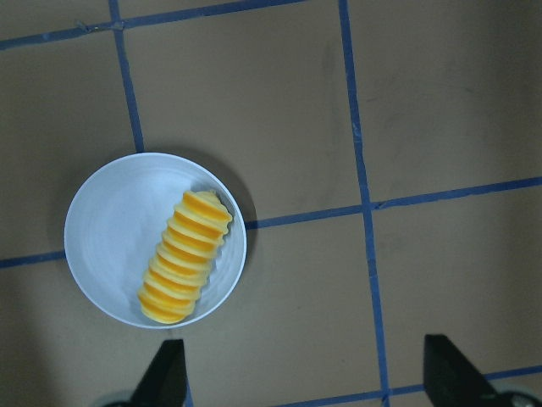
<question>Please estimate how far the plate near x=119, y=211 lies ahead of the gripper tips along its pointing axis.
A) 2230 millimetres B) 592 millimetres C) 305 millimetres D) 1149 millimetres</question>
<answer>C</answer>
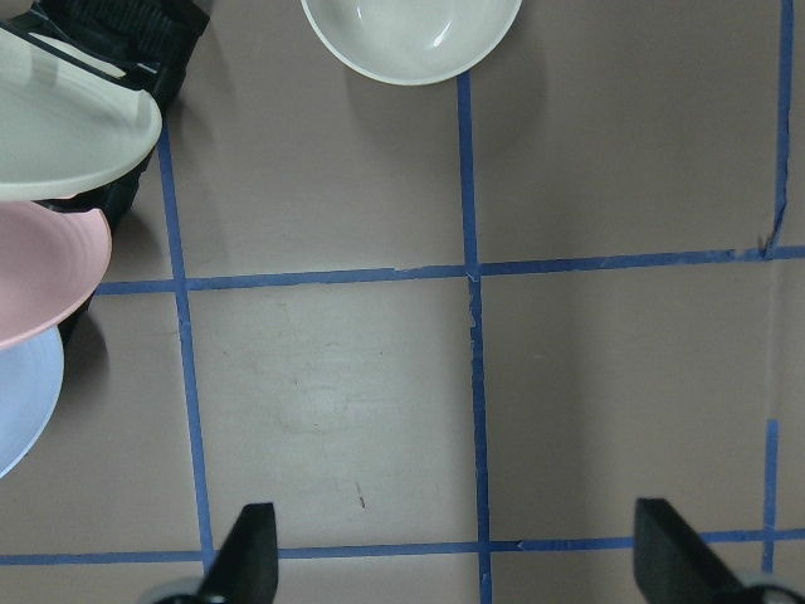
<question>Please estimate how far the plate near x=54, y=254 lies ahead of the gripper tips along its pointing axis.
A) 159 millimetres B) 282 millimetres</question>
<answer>B</answer>
